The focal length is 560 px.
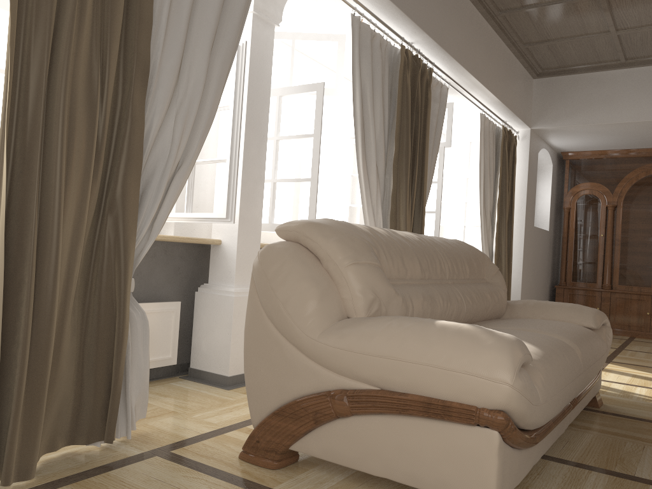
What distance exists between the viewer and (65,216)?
181 cm

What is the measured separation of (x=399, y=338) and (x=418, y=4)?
9.02 ft

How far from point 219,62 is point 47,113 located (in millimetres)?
889

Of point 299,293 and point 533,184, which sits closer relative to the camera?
point 299,293

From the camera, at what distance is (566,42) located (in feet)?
17.5

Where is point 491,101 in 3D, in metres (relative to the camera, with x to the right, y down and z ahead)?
(1.56, -1.35, 5.33)

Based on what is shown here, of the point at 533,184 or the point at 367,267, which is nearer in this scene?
the point at 367,267

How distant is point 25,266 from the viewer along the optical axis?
67.5 inches

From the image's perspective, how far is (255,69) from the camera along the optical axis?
3206 millimetres

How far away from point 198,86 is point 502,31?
366cm

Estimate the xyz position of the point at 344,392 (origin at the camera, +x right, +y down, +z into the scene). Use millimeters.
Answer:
(58, 474, 1806)

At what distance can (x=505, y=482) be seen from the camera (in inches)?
63.5

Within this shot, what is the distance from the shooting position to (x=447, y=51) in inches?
164

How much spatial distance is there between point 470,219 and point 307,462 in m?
5.00

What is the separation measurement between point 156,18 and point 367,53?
1.65 m

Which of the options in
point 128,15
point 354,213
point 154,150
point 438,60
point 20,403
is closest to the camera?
point 20,403

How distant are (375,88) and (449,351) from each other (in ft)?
7.96

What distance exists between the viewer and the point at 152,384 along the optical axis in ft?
9.90

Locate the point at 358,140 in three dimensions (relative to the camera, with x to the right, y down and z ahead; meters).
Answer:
(0.20, -0.65, 3.52)

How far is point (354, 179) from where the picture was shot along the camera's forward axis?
5035 mm

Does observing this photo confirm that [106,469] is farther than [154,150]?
No

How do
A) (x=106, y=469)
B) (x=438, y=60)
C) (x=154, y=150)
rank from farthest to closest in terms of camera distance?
(x=438, y=60)
(x=154, y=150)
(x=106, y=469)

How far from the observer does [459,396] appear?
1.60 metres
